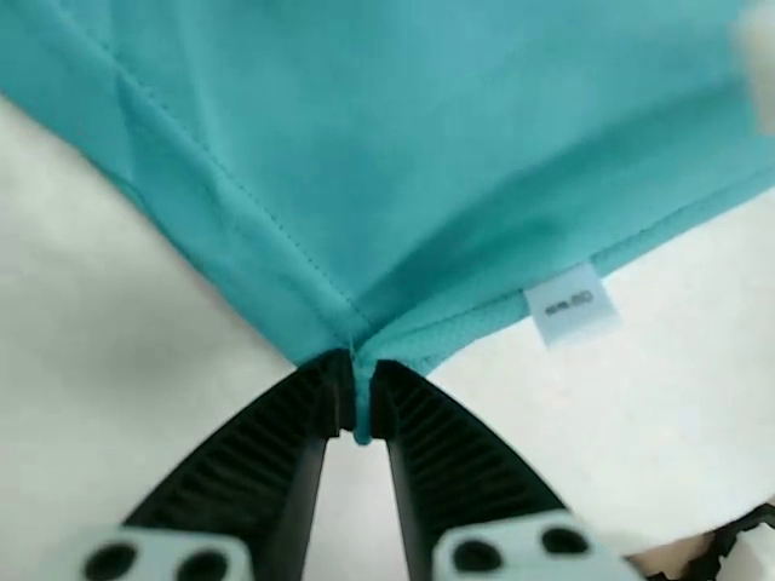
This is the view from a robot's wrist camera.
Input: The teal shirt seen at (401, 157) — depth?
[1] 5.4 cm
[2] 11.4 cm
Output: [2] 11.4 cm
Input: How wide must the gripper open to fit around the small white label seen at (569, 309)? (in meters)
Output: 0.019 m
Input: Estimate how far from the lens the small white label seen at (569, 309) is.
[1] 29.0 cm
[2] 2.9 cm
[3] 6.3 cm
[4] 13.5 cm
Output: [4] 13.5 cm
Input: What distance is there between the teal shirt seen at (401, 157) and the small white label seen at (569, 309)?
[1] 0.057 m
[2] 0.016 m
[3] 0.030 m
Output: [1] 0.057 m
